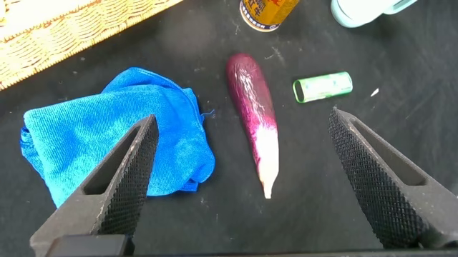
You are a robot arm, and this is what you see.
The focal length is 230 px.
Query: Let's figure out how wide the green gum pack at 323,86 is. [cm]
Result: around 3.1 cm
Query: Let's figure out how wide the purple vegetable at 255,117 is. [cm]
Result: around 3.5 cm
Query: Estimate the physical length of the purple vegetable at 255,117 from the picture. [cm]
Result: around 14.9 cm
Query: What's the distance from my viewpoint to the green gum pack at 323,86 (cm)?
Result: around 31.3 cm
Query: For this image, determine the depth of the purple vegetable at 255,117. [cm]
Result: around 25.8 cm
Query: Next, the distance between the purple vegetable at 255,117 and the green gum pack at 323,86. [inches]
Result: around 4.8 in
